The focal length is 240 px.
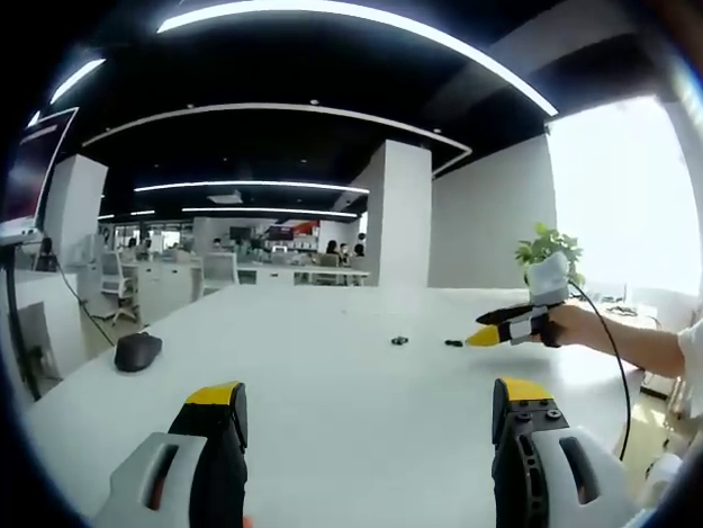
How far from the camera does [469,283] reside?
9.981ft

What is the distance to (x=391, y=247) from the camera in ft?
10.197

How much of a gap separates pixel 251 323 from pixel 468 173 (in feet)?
11.757

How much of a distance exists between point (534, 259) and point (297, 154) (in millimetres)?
3839

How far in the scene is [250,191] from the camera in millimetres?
4998

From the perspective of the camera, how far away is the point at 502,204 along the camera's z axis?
8.072 feet

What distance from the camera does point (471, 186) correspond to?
3.009 meters

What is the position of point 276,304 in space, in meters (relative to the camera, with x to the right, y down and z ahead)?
(-0.220, 0.116, 0.663)

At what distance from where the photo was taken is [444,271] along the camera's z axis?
363.3 cm

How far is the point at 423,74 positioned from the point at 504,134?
138.8cm

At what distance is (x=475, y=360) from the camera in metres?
0.306

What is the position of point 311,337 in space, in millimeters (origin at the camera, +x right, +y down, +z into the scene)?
(-74, 131, 410)

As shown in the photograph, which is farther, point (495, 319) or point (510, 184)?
point (510, 184)

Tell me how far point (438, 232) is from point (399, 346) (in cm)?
379.3

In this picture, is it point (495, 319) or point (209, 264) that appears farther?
point (209, 264)

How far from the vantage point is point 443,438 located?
0.148m

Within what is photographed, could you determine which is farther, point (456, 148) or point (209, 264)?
point (456, 148)

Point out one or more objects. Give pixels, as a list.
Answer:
- potted plant [543,256]
- black computer mouse [136,351]
